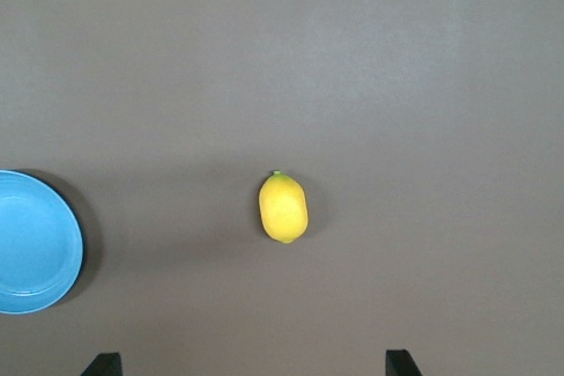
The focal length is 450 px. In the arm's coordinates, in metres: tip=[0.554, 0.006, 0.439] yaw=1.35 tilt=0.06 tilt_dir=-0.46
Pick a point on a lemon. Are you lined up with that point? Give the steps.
Lemon: pixel (283, 208)
Spot straight below the gripper: (277, 185)
Gap right in the image: about 0.007 m
Gap up in the image: about -0.028 m
Image right, in the arm's axes = (cos(yaw), sin(yaw)) = (cos(1.35), sin(1.35)) = (0.219, 0.976)
Image up, in the arm's axes = (-sin(yaw), cos(yaw)) = (-0.976, 0.219)
Move = gap right * image right + gap up * image up = 0.007 * (0.219, 0.976) + (-0.028) * (-0.976, 0.219) = (0.029, 0.001) m
Target = tip + move = (0.554, 0.006) + (0.029, 0.001) = (0.583, 0.007) m
Distance to move = sqrt(0.029^2 + 0.001^2) = 0.029 m
Lined up (within 0.02 m)? 0.029 >= 0.02, so no
